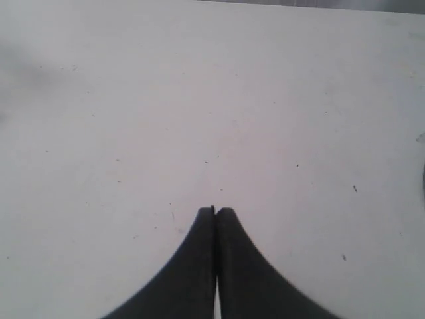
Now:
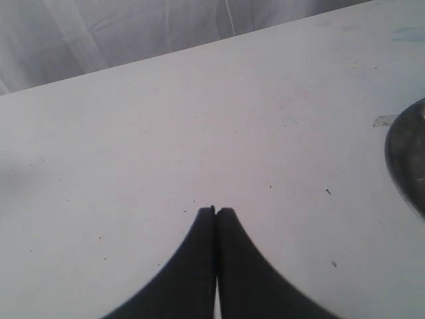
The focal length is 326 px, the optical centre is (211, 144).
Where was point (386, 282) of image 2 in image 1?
[390, 291]
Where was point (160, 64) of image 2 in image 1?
[211, 10]
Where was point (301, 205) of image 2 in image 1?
[324, 193]
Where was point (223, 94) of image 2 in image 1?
[269, 61]
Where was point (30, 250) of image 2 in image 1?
[46, 151]
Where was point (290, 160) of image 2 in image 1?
[323, 147]
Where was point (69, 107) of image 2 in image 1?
[109, 24]
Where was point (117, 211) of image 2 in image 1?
[139, 141]
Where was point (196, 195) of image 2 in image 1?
[221, 151]
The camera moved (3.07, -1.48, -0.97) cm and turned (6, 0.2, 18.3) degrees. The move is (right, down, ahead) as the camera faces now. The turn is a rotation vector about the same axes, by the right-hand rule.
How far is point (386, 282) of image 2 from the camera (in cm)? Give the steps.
In image 1: (390, 291)
Lens distortion: small
Without the rotation = (390, 291) rotated by (-6, -0.2, -18.3) degrees = (441, 265)
Disparity in x = 441 - 386 = 55 px
Pixels from centre = 441 - 211 = 230 px
Depth = (focal length × move right - pixels from centre × move ahead) / disparity = (326 × 3.07 - 230 × (-0.97)) / 55 = (1000.82 - (-223.1)) / 55 = 1223.92 / 55 = 22.3 cm
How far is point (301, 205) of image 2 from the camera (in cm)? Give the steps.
In image 1: (324, 193)
Lens distortion: small
Without the rotation = (324, 193) rotated by (-6, -0.2, -18.3) degrees = (340, 189)
Disparity in x = 340 - 301 = 39 px
Pixels from centre = 340 - 211 = 129 px
Depth = (focal length × move right - pixels from centre × move ahead) / disparity = (326 × 3.07 - 129 × (-0.97)) / 39 = (1000.82 - (-125.13)) / 39 = 1125.95 / 39 = 28.9 cm
